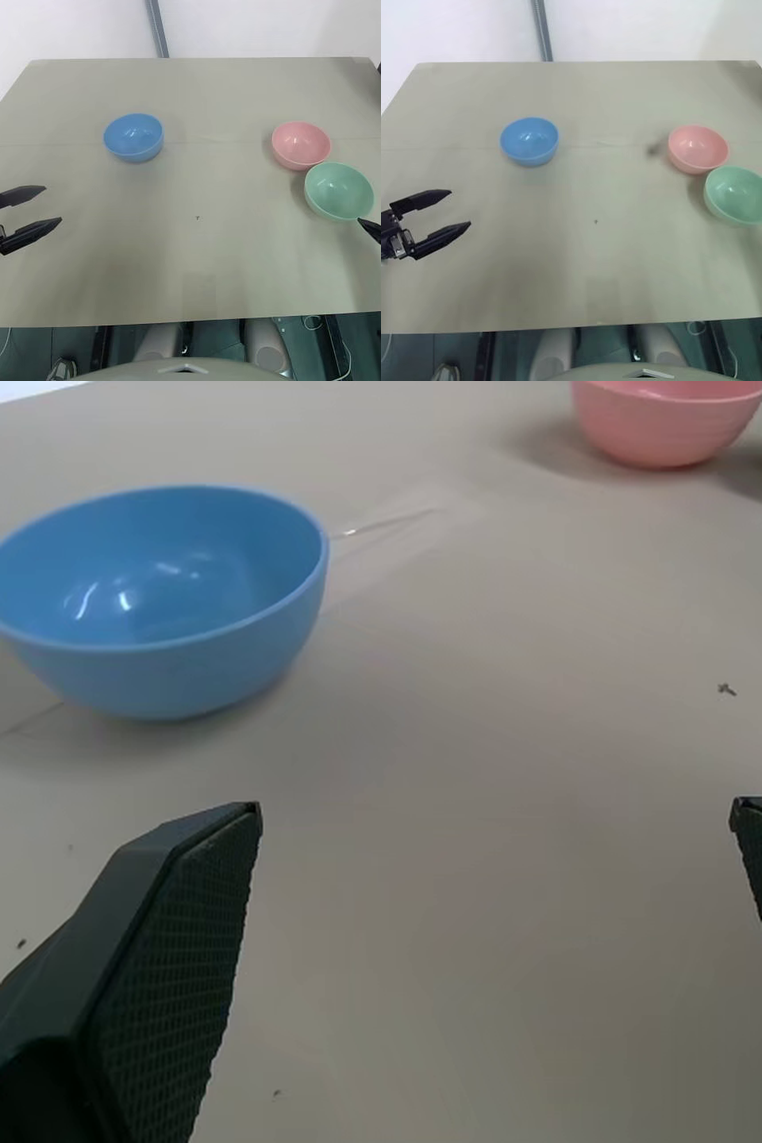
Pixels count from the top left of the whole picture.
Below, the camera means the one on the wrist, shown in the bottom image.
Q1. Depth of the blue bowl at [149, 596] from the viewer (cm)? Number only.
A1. 34.1

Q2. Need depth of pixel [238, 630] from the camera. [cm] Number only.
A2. 24.8

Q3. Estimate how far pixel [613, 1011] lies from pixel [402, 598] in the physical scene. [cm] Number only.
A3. 24.1

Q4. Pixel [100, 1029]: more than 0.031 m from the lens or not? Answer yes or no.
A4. yes

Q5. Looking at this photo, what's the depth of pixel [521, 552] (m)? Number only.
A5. 0.396

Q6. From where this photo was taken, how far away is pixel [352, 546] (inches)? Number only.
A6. 15.9

